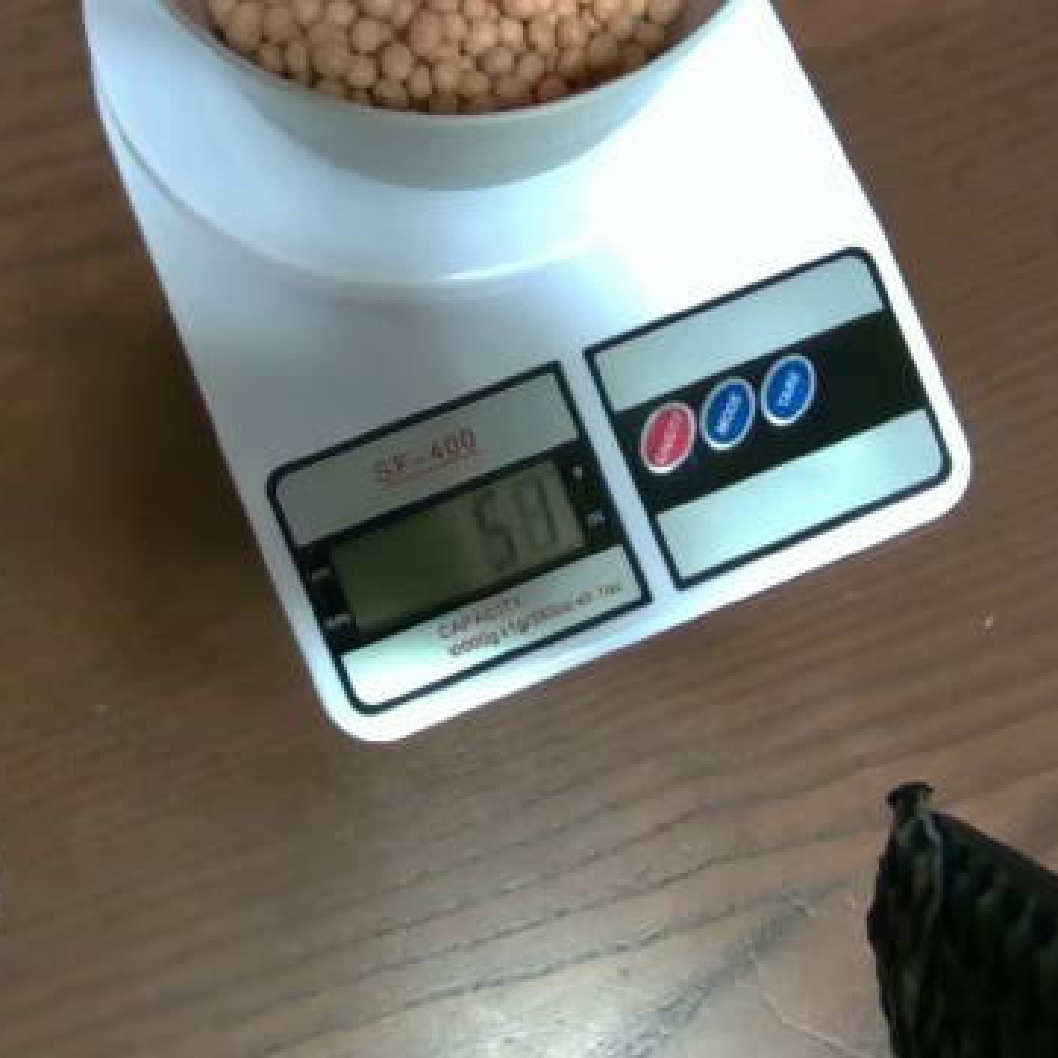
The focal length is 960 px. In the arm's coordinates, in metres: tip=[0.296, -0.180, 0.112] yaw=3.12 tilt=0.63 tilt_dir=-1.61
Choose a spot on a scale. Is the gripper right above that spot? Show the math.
Scale: at (577, 395)
Spot straight below the gripper: (425, 777)
Gap right in the picture ≈ 0.032 m
Gap up in the picture ≈ 0.082 m
Picture right, in the arm's axes = (cos(yaw), sin(yaw)) = (cos(3.12), sin(3.12)) = (-1.000, 0.022)
Picture up, in the arm's axes = (-sin(yaw), cos(yaw)) = (-0.022, -1.000)
Move = gap right × picture right + gap up × picture up = 0.032 × (-1.000, 0.022) + 0.082 × (-0.022, -1.000) = (-0.034, -0.081) m
New position = tip + move = (0.296, -0.180) + (-0.034, -0.081) = (0.262, -0.261) m
Length of the move = √((-0.034)² + (-0.081)²) = 0.088 m
Lined up (within 0.02 m)? 0.088 ≥ 0.02, so no
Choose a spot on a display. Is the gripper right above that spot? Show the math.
Display: at (498, 530)
Spot straight below the gripper: (425, 777)
Gap right in the picture ≈ 0.015 m
Gap up in the picture ≈ 0.052 m
Picture right, in the arm's axes = (cos(yaw), sin(yaw)) = (cos(3.12), sin(3.12)) = (-1.000, 0.022)
Picture up, in the arm's axes = (-sin(yaw), cos(yaw)) = (-0.022, -1.000)
Move = gap right × picture right + gap up × picture up = 0.015 × (-1.000, 0.022) + 0.052 × (-0.022, -1.000) = (-0.016, -0.052) m
New position = tip + move = (0.296, -0.180) + (-0.016, -0.052) = (0.280, -0.232) m
Length of the move = √((-0.016)² + (-0.052)²) = 0.054 m
Lined up (within 0.02 m)? 0.054 ≥ 0.02, so no
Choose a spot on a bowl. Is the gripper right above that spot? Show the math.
Bowl: at (445, 151)
Spot straight below the gripper: (425, 777)
Gap right in the picture ≈ 0.003 m
Gap up in the picture ≈ 0.114 m
Picture right, in the arm's axes = (cos(yaw), sin(yaw)) = (cos(3.12), sin(3.12)) = (-1.000, 0.022)
Picture up, in the arm's axes = (-sin(yaw), cos(yaw)) = (-0.022, -1.000)
Move = gap right × picture right + gap up × picture up = 0.003 × (-1.000, 0.022) + 0.114 × (-0.022, -1.000) = (-0.006, -0.114) m
New position = tip + move = (0.296, -0.180) + (-0.006, -0.114) = (0.290, -0.294) m
Length of the move = √((-0.006)² + (-0.114)²) = 0.114 m
Lined up (within 0.02 m)? 0.114 ≥ 0.02, so no
